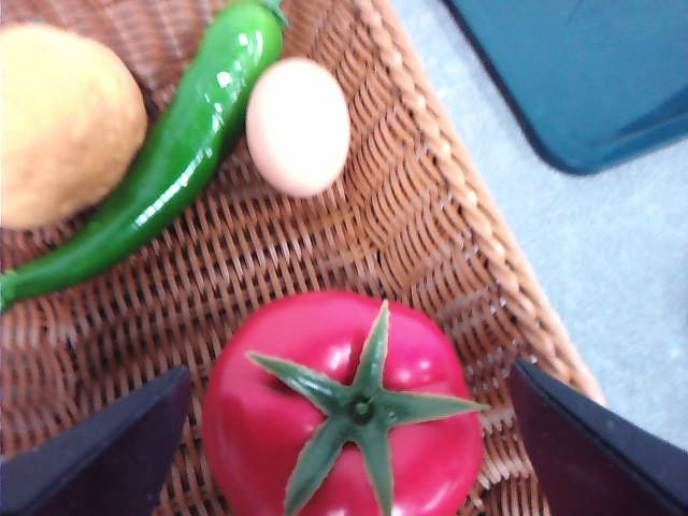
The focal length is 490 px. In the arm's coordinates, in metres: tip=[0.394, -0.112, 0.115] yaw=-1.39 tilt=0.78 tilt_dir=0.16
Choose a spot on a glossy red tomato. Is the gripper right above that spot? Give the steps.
Glossy red tomato: pixel (344, 413)
Going straight down, the gripper lands at: (355, 380)
Gap right in the image: about -0.003 m
Gap up in the image: about -0.009 m
Image right, in the arm's axes = (cos(yaw), sin(yaw)) = (cos(-1.39), sin(-1.39)) = (0.180, -0.984)
Image up, in the arm's axes = (-sin(yaw), cos(yaw)) = (0.984, 0.180)
Move = gap right * image right + gap up * image up = -0.003 * (0.180, -0.984) + (-0.009) * (0.984, 0.180) = (-0.009, 0.001) m
Target = tip + move = (0.394, -0.112) + (-0.009, 0.001) = (0.385, -0.111) m
Distance to move = sqrt((-0.009)^2 + 0.001^2) = 0.009 m
Lined up (within 0.02 m)? 0.009 < 0.02, so yes
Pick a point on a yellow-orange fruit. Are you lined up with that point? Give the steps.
Yellow-orange fruit: pixel (63, 124)
Going straight down, the gripper lands at: (355, 380)
Gap right in the image: about -0.097 m
Gap up in the image: about 0.086 m
Image right, in the arm's axes = (cos(yaw), sin(yaw)) = (cos(-1.39), sin(-1.39)) = (0.180, -0.984)
Image up, in the arm's axes = (-sin(yaw), cos(yaw)) = (0.984, 0.180)
Move = gap right * image right + gap up * image up = -0.097 * (0.180, -0.984) + 0.086 * (0.984, 0.180) = (0.067, 0.111) m
Target = tip + move = (0.394, -0.112) + (0.067, 0.111) = (0.461, -0.001) m
Distance to move = sqrt(0.067^2 + 0.111^2) = 0.130 m
Lined up (within 0.02 m)? 0.130 >= 0.02, so no
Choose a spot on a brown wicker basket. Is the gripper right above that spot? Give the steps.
Brown wicker basket: pixel (431, 215)
Going straight down, the gripper lands at: (355, 380)
Gap right in the image: about 0.031 m
Gap up in the image: about 0.068 m
Image right, in the arm's axes = (cos(yaw), sin(yaw)) = (cos(-1.39), sin(-1.39)) = (0.180, -0.984)
Image up, in the arm's axes = (-sin(yaw), cos(yaw)) = (0.984, 0.180)
Move = gap right * image right + gap up * image up = 0.031 * (0.180, -0.984) + 0.068 * (0.984, 0.180) = (0.072, -0.018) m
Target = tip + move = (0.394, -0.112) + (0.072, -0.018) = (0.466, -0.130) m
Distance to move = sqrt(0.072^2 + (-0.018)^2) = 0.074 m
Lined up (within 0.02 m)? 0.074 >= 0.02, so no
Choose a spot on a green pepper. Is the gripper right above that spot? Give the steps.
Green pepper: pixel (172, 161)
Going straight down, the gripper lands at: (355, 380)
Gap right in the image: about -0.074 m
Gap up in the image: about 0.096 m
Image right, in the arm's axes = (cos(yaw), sin(yaw)) = (cos(-1.39), sin(-1.39)) = (0.180, -0.984)
Image up, in the arm's axes = (-sin(yaw), cos(yaw)) = (0.984, 0.180)
Move = gap right * image right + gap up * image up = -0.074 * (0.180, -0.984) + 0.096 * (0.984, 0.180) = (0.081, 0.090) m
Target = tip + move = (0.394, -0.112) + (0.081, 0.090) = (0.475, -0.022) m
Distance to move = sqrt(0.081^2 + 0.090^2) = 0.121 m
Lined up (within 0.02 m)? 0.121 >= 0.02, so no
